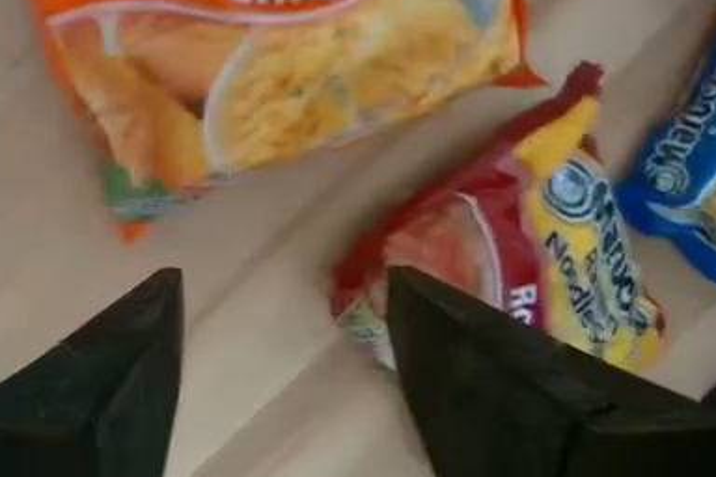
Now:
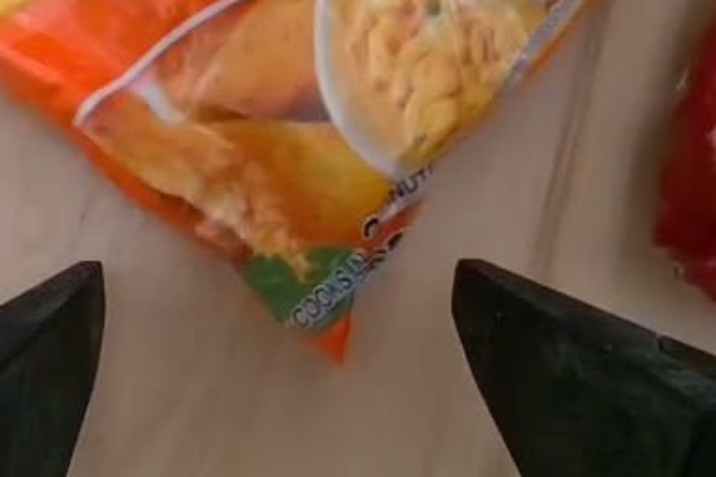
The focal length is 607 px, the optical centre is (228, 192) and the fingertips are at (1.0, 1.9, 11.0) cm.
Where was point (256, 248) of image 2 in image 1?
[115, 156]
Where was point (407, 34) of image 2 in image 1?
[275, 97]
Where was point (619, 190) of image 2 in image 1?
[342, 230]
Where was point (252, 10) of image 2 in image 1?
[199, 24]
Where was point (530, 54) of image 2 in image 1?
[336, 142]
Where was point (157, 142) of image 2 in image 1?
[94, 62]
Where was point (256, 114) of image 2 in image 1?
[165, 87]
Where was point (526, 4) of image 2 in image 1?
[353, 114]
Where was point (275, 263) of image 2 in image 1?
[121, 171]
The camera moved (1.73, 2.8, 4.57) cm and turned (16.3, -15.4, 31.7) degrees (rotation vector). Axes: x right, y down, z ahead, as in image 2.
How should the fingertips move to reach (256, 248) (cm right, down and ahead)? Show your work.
In image 1: (115, 156)
Lens distortion: small
With the camera's turn undone = (115, 156) rotated by (-16.3, 15.4, -31.7) degrees = (317, 344)
Parallax in y = 344 - 248 = 96 px
Pixels from centre = 344 - 192 = 152 px
Depth = (focal length · move down - pixels from centre · move ahead) / parallax = (607 · 2.8 - 152 · 4.57) / 96 = (1699.6 - 694.64) / 96 = 1004.96 / 96 = 10.5 cm
Right of the camera = (x - centre x) · depth / focal length = (256 - 228) · 10.5 / 607 = 0.5 cm
Down from the camera = (y - centre y) · depth / focal length = (248 - 192) · 10.5 / 607 = 1.0 cm
From the fingertips = (right, down, depth) - fingertips = (0.5, 1.0, 10.5) - (1.0, 1.9, 11.0) = (-0.5, -0.9, -0.5) cm
Between the fingers? maybe
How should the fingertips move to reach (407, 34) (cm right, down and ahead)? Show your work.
In image 1: (275, 97)
Lens distortion: small
With the camera's turn undone = (275, 97) rotated by (-16.3, 15.4, -31.7) degrees = (425, 206)
Parallax in y = 206 - 34 = 172 px
Pixels from centre = 206 - 192 = 14 px
Depth = (focal length · move down - pixels from centre · move ahead) / parallax = (607 · 2.8 - 14 · 4.57) / 172 = (1699.6 - 63.98) / 172 = 1635.62 / 172 = 9.5 cm
Right of the camera = (x - centre x) · depth / focal length = (407 - 228) · 9.5 / 607 = 2.8 cm
Down from the camera = (y - centre y) · depth / focal length = (34 - 192) · 9.5 / 607 = -2.5 cm
From the fingertips = (right, down, depth) - fingertips = (2.8, -2.5, 9.5) - (1.0, 1.9, 11.0) = (1.8, -4.4, -1.5) cm
Between the fingers? no
